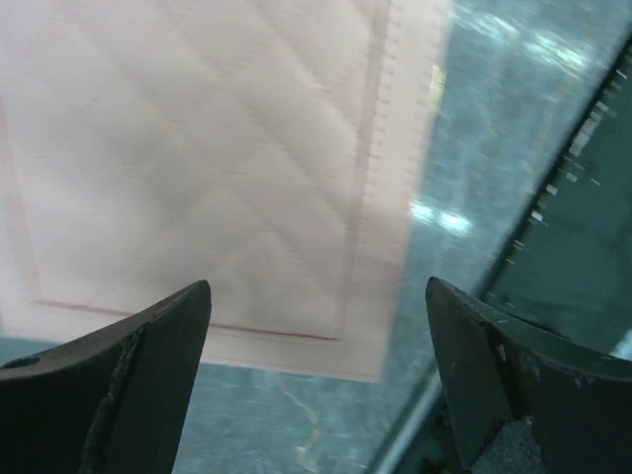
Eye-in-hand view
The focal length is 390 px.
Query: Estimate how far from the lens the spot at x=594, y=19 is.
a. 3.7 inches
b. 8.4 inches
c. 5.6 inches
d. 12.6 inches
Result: b
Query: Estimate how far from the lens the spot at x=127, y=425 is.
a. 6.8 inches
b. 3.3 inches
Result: b
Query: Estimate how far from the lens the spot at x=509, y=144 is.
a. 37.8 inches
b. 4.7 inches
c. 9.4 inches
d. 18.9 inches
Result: c
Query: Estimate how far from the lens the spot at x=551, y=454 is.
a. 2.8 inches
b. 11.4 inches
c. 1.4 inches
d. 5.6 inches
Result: a
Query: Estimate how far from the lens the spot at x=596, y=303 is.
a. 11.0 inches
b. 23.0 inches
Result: a
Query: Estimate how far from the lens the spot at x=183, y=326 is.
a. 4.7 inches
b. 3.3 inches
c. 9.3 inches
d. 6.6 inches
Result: a
